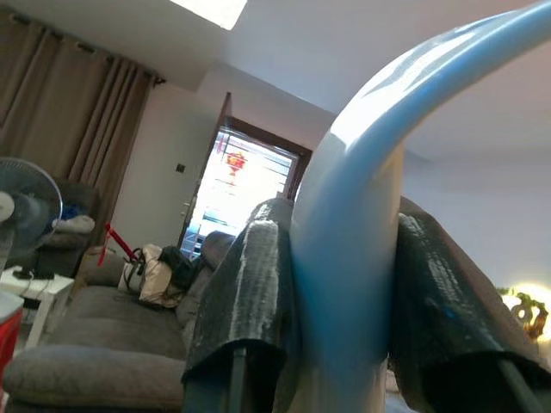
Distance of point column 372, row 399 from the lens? About 7.3 centimetres.
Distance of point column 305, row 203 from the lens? About 6.8 centimetres.
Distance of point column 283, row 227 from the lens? About 7.2 centimetres.
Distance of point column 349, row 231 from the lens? About 6.3 centimetres.
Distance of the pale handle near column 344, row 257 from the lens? About 6.4 centimetres.
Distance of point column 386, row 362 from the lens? About 7.3 centimetres.
